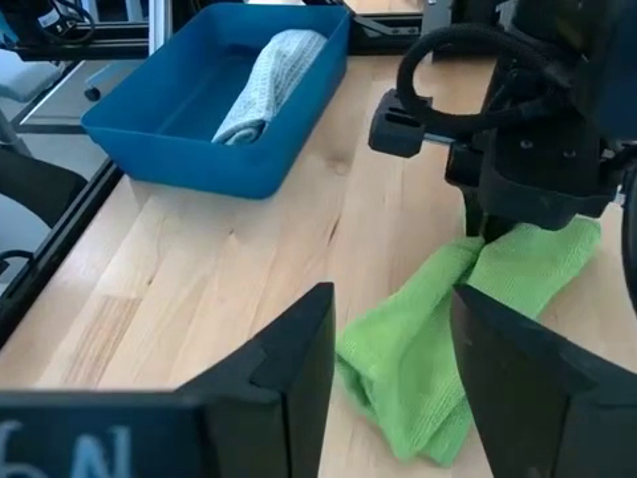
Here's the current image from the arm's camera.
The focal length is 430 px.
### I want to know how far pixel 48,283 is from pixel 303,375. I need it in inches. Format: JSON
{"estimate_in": 14.3}

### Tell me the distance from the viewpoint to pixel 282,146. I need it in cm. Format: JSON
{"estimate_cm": 38.3}

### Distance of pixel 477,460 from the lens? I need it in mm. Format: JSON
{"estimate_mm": 233}

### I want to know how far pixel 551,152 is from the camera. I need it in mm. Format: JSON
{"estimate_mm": 209}

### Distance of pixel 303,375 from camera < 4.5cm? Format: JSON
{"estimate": false}

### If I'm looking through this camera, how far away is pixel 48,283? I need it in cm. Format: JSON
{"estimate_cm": 36.5}

